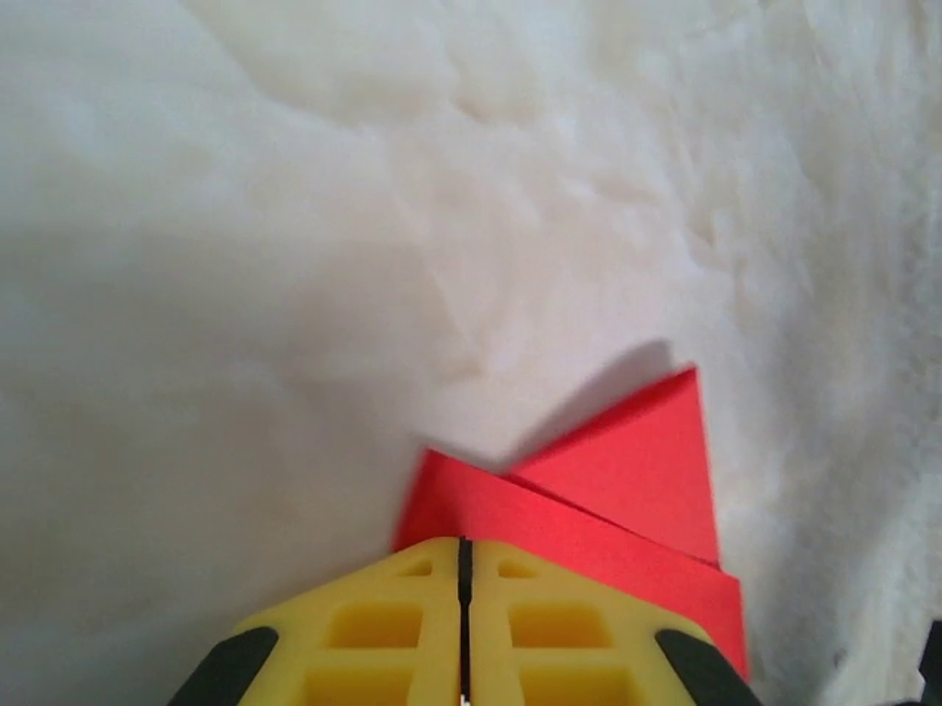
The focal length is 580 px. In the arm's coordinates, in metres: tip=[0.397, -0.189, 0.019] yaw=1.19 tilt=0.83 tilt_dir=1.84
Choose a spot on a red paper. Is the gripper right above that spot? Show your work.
Red paper: pixel (457, 500)
Going straight down, the gripper lands at: (448, 561)
Offset right in the image ≈ 0.000 m
Offset up in the image ≈ 0.011 m
Image right, in the arm's axes = (cos(yaw), sin(yaw)) = (cos(1.19), sin(1.19)) = (0.372, 0.928)
Image up, in the arm's axes = (-sin(yaw), cos(yaw)) = (-0.928, 0.372)
Move = offset right × image right + offset up × image up = 0.000 × (0.372, 0.928) + 0.011 × (-0.928, 0.372) = (-0.010, 0.004) m
Target = tip + move = (0.397, -0.189) + (-0.010, 0.004) = (0.387, -0.185) m
Distance to move = √((-0.010)² + 0.004²) = 0.011 m
Lined up (within 0.02 m)? 0.011 < 0.02, so yes
